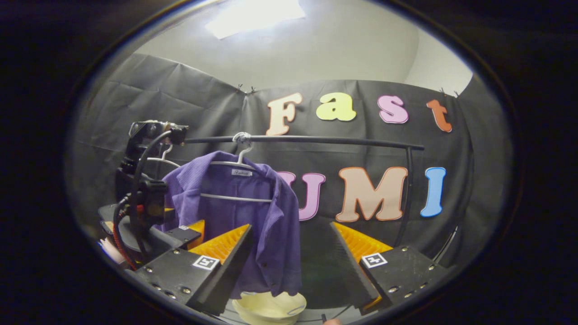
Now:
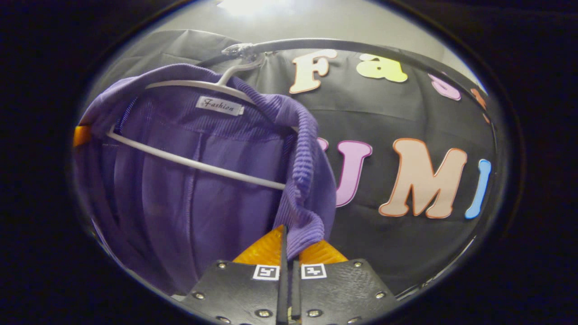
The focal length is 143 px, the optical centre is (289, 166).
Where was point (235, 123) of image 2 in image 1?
[249, 179]
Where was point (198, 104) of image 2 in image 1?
[232, 173]
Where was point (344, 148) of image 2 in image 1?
[306, 178]
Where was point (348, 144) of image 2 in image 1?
[309, 175]
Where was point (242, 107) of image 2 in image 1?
[251, 172]
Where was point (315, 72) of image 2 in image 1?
[285, 117]
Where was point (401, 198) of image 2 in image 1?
[351, 209]
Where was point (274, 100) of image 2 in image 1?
[264, 168]
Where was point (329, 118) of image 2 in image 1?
[295, 157]
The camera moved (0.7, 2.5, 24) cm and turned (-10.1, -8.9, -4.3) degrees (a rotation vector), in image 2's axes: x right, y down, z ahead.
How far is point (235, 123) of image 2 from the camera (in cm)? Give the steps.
Match in image 1: (249, 179)
Lens distortion: too large to triangulate
Depth ~ 14.3 cm
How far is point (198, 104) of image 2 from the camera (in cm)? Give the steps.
Match in image 1: (232, 173)
Lens distortion: too large to triangulate
Depth ~ 11.7 cm
